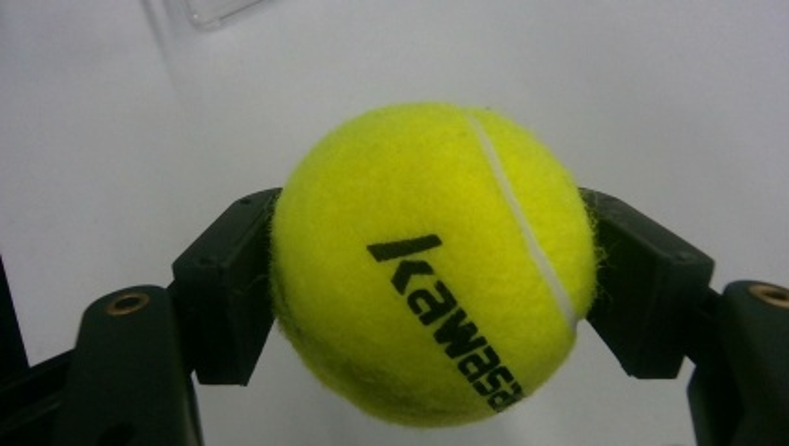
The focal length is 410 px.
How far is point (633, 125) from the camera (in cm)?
20.9
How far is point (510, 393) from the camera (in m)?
0.071
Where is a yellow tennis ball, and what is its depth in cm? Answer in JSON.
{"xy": [434, 262], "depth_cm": 6.4}
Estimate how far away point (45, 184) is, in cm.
21.9
